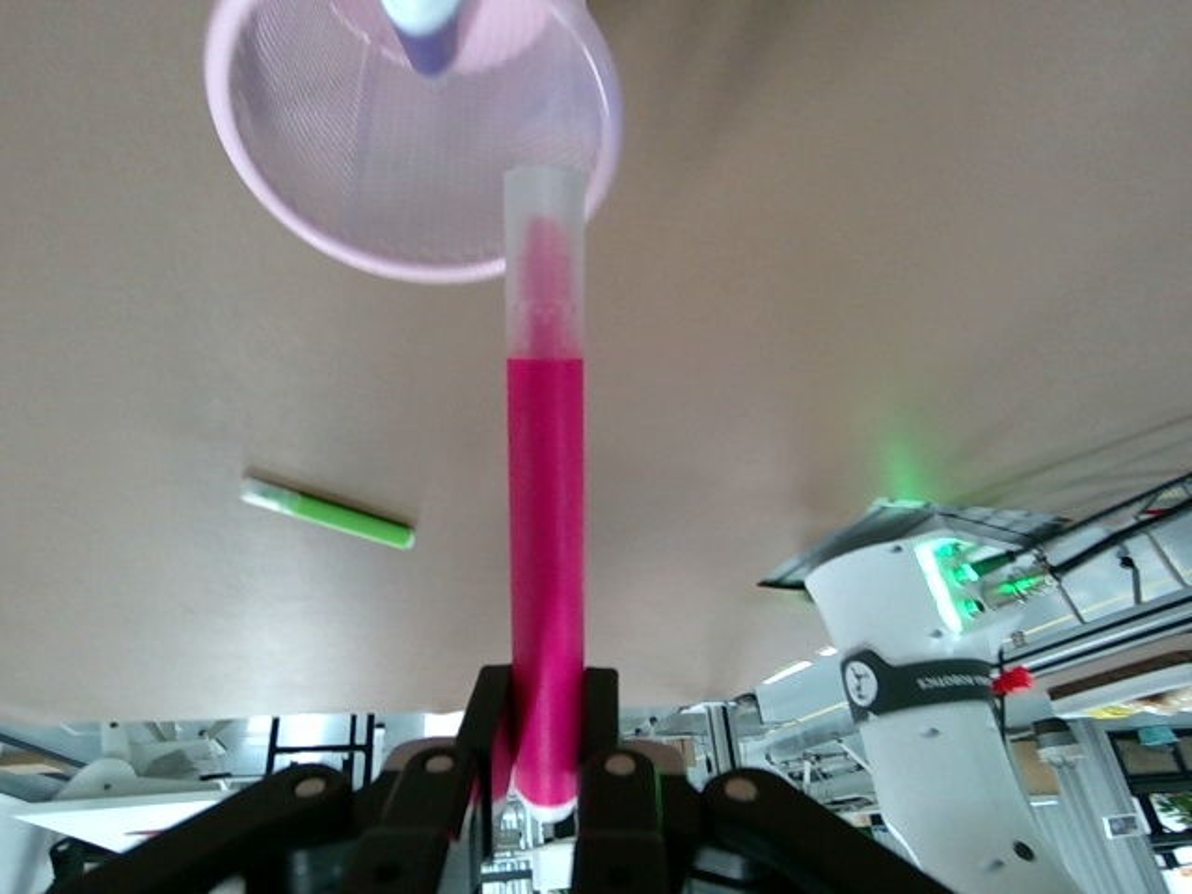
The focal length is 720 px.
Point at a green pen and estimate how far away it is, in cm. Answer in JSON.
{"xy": [263, 494], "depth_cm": 47.3}
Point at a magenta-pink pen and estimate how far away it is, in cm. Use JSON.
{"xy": [544, 196], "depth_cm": 13.0}
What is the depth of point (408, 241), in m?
0.206
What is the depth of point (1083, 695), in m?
1.433
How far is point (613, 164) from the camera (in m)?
0.174
